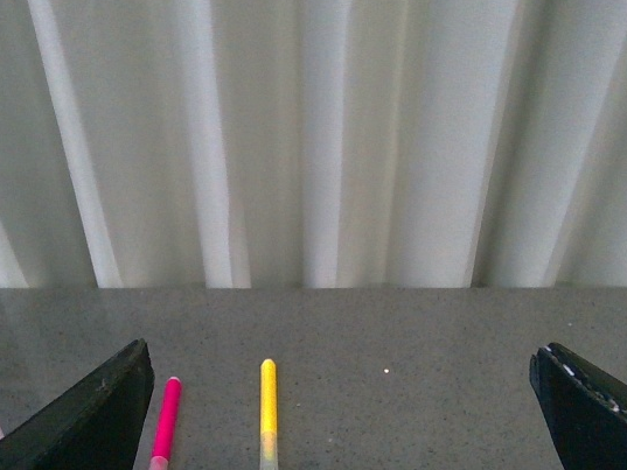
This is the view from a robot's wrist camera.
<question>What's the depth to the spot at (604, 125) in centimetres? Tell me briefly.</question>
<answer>55.8 centimetres or so.</answer>
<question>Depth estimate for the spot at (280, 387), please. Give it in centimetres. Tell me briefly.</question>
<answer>47.4 centimetres from the camera.</answer>
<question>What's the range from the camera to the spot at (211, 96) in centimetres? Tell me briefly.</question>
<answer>Around 51.3 centimetres.</answer>
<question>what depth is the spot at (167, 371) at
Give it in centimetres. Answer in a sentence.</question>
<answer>It's roughly 49.3 centimetres from the lens.</answer>
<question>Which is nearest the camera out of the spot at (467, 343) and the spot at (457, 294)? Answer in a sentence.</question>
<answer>The closer one is the spot at (467, 343).</answer>
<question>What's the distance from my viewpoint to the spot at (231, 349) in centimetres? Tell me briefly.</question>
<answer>Roughly 52.9 centimetres.</answer>
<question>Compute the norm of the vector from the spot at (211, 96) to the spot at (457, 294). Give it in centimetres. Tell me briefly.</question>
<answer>Estimated: 41.2 centimetres.</answer>
